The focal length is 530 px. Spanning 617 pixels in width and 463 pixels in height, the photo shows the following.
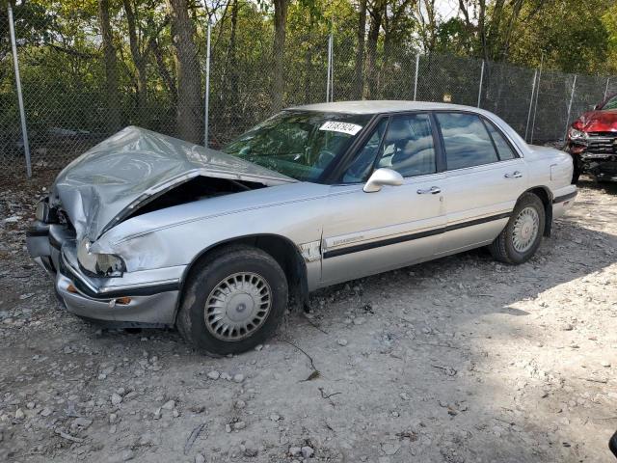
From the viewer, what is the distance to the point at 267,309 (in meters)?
3.46

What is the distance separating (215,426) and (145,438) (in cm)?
35

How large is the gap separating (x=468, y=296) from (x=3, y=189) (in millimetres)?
5914

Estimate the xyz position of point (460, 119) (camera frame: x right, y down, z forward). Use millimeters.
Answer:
(1340, -991, 4699)

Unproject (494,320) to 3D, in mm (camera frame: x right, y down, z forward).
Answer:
(1414, 680, 4059)

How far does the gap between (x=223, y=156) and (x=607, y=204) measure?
6659 mm

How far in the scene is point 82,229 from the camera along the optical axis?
326cm

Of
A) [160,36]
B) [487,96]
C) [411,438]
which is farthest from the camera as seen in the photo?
[487,96]

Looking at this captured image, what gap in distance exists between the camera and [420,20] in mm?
17312

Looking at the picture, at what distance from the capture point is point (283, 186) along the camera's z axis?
3613mm

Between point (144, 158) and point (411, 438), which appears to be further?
point (144, 158)

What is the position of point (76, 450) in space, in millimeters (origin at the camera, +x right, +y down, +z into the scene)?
(-1106, 1046, 2541)

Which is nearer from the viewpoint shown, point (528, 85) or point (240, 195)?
point (240, 195)

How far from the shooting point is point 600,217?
727cm

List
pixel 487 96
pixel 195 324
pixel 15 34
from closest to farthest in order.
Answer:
pixel 195 324
pixel 15 34
pixel 487 96

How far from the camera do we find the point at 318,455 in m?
2.56

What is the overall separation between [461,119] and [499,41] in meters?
13.9

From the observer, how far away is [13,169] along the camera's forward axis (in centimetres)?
737

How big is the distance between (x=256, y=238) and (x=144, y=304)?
2.70ft

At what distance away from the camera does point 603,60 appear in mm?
19594

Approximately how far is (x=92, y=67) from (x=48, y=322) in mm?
5397

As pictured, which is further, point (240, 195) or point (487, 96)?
point (487, 96)

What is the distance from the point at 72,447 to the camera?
2.56 meters
